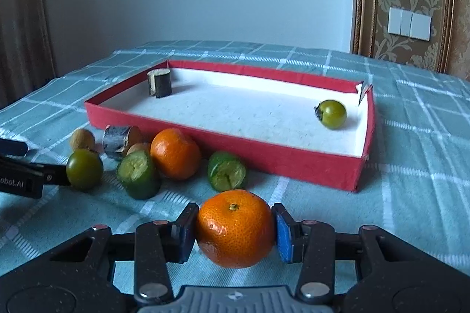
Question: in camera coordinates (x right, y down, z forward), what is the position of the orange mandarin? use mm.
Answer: (0, 35, 111)

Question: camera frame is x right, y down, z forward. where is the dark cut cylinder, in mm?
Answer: (-103, -83, 367)

